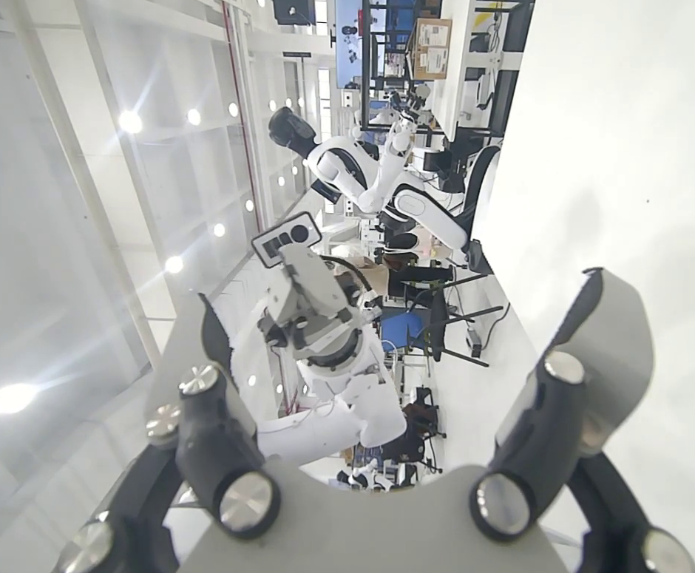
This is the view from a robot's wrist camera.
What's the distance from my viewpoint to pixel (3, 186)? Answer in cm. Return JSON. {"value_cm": 308.4}
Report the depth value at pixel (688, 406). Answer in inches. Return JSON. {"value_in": 6.7}
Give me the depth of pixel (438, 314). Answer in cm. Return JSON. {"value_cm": 258.4}
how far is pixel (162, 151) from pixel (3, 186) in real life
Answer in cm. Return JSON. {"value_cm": 167.4}
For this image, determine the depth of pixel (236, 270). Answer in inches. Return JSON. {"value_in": 220.9}
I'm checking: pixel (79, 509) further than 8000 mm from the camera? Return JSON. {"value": false}
